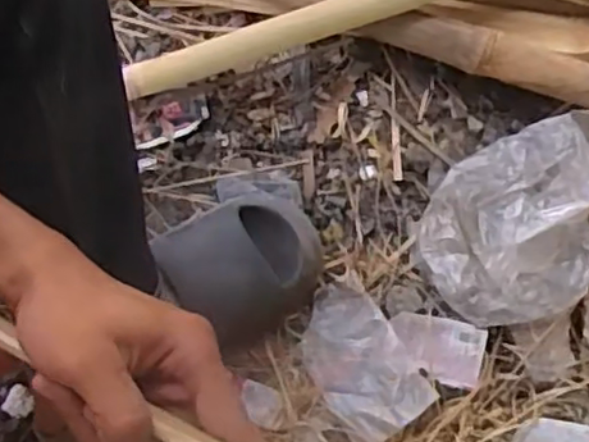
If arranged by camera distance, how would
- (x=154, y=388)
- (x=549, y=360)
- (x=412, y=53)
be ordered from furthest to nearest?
(x=412, y=53) → (x=549, y=360) → (x=154, y=388)

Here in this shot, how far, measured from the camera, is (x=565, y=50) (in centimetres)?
76.0

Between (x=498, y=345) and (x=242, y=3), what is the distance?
0.413 m

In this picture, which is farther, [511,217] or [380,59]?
[380,59]

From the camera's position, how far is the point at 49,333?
36.2cm

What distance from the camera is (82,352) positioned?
1.162 feet

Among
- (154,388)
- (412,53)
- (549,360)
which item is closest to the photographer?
(154,388)

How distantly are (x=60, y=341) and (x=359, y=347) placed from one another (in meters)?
0.418

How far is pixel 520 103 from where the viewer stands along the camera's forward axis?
81.3 cm

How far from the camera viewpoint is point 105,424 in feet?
1.130

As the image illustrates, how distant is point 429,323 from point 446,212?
10.5 cm

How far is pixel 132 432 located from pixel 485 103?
0.587 metres

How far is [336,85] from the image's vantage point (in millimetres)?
820

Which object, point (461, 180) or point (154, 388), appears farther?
point (461, 180)

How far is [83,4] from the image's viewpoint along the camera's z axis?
0.532 metres

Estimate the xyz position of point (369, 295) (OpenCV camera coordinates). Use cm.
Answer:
(7.1, 7.0, 75.8)

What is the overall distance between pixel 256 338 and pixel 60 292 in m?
0.419

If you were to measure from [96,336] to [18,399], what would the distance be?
1.409ft

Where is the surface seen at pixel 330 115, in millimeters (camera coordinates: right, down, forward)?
(37, -106, 808)

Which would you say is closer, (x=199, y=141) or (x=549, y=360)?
(x=549, y=360)

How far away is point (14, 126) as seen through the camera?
1.636ft

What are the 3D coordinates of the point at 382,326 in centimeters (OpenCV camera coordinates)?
(8.1, 9.7, 73.9)

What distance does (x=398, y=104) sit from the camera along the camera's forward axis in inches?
31.88
